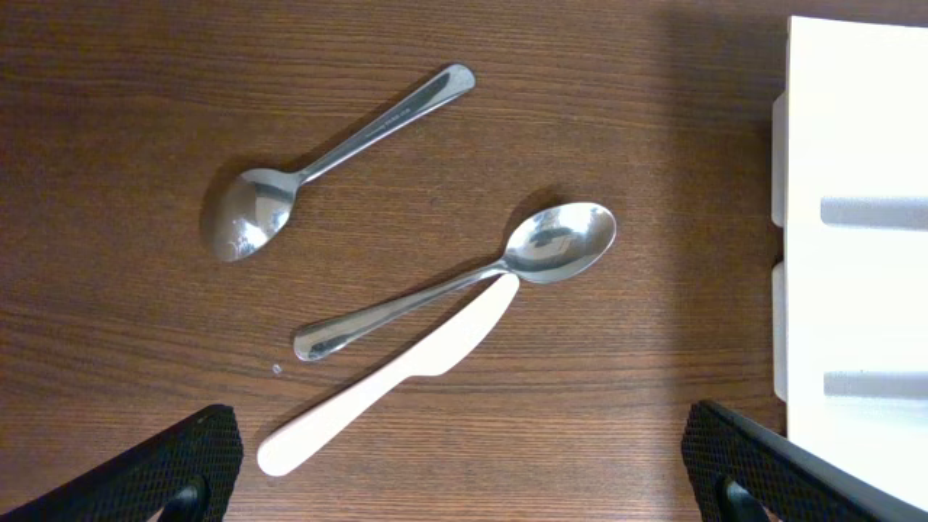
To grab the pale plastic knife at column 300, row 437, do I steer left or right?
Left.
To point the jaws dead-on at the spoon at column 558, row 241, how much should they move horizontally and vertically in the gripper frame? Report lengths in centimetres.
Right 5.5 centimetres, down 3.9 centimetres.
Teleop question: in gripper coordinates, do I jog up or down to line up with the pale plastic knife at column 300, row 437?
Down.
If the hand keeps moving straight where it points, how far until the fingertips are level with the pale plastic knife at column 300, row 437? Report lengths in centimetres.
12.3 centimetres.
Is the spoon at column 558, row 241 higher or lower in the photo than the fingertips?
Higher.
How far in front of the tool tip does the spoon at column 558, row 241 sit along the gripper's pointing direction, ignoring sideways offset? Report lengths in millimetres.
184 millimetres.
